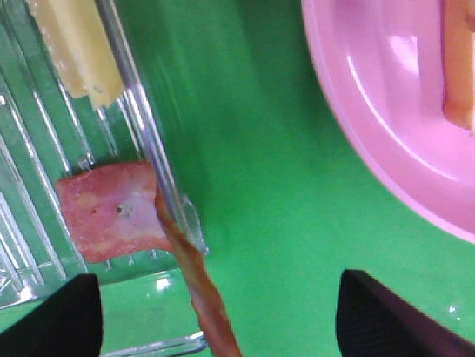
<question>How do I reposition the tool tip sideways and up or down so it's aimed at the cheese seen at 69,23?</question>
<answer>Correction is 3.3 cm left and 7.3 cm up.</answer>
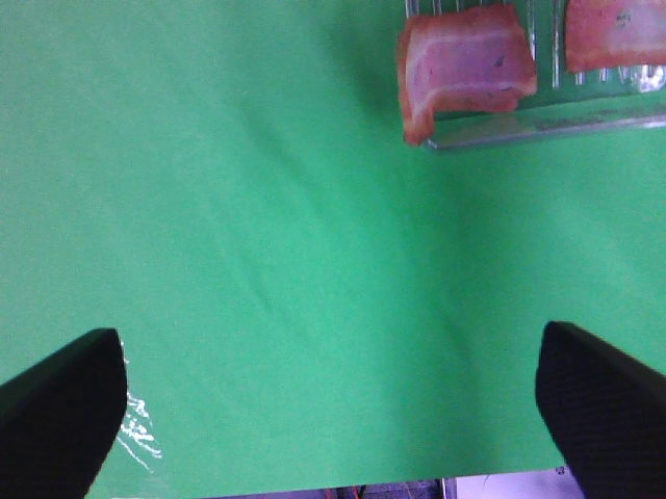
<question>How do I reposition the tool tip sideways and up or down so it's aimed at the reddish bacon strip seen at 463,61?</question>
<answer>Correction is 6.6 cm right and 5.8 cm up.</answer>
